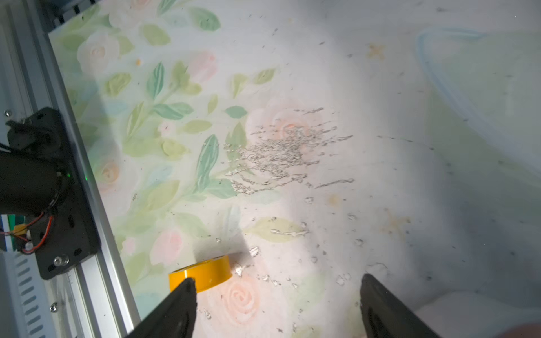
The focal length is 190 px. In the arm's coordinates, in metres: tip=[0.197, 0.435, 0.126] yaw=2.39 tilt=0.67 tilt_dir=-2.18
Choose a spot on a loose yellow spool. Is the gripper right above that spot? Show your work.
Loose yellow spool: pixel (205, 272)
Spot straight below the gripper: (285, 247)
Gap right in the image ≈ -0.068 m
Gap up in the image ≈ -0.014 m
Image right, in the arm's axes = (cos(yaw), sin(yaw)) = (cos(2.39), sin(2.39)) = (-0.731, 0.683)
Image up, in the arm's axes = (-sin(yaw), cos(yaw)) = (-0.683, -0.731)
Move = gap right × image right + gap up × image up = -0.068 × (-0.731, 0.683) + (-0.014) × (-0.683, -0.731) = (0.059, -0.036) m
Target = tip + move = (0.197, 0.435) + (0.059, -0.036) = (0.256, 0.399) m
Length of the move = √(0.059² + (-0.036)²) = 0.069 m
Lined up (within 0.02 m)? 0.069 ≥ 0.02, so no
